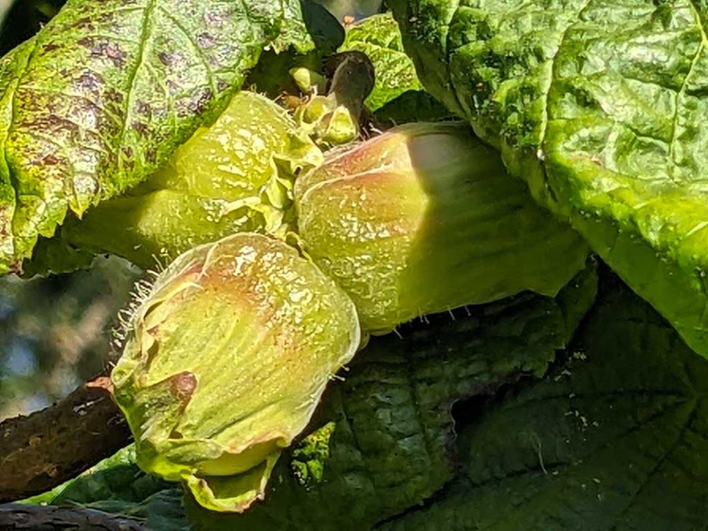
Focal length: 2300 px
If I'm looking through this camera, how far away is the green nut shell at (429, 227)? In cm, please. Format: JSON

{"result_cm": 28.0}

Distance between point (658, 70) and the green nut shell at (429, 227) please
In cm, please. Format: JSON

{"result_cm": 3.5}

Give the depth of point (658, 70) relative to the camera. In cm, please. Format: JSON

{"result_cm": 26.6}

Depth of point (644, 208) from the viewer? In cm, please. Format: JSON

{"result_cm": 25.3}

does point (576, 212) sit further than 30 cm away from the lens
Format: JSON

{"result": false}

